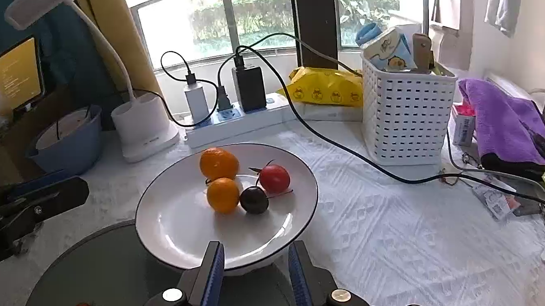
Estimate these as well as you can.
In a nearest-first ordering of the power strip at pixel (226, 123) and the smaller orange at pixel (221, 192) by distance from the camera, would placing the smaller orange at pixel (221, 192) second be wrong or correct?

wrong

If this scene were split into depth-ordered layers for compositing, would the layer for the red tomato at pixel (274, 177) sit below the layer for the power strip?

no

After spinning the image half a turn, is the white basket at pixel (407, 109) on the left-hand side?

yes

